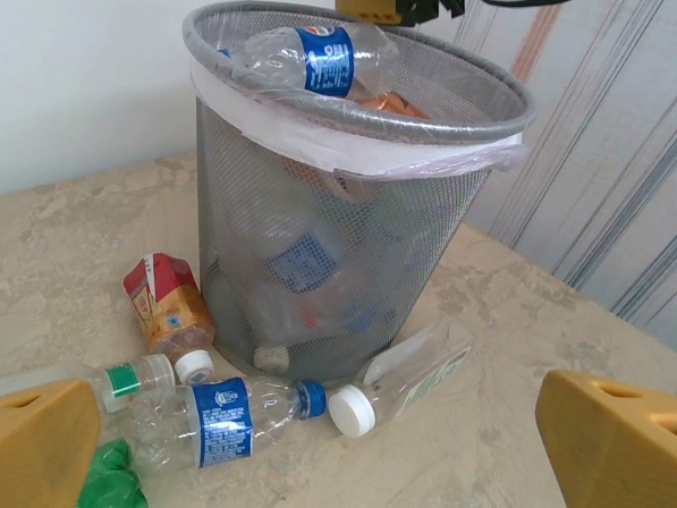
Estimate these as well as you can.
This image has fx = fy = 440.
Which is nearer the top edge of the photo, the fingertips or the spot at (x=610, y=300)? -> The spot at (x=610, y=300).
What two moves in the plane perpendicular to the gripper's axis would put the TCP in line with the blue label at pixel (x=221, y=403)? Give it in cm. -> Left by 7.0 cm and down by 19.5 cm.
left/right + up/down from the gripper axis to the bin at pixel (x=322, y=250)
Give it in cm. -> Right by 0.7 cm and down by 6.8 cm.
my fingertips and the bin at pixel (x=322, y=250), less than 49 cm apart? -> Yes.
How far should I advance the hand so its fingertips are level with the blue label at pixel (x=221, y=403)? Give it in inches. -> 7.0 in.
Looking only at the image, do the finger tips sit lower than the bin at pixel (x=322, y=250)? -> Yes.
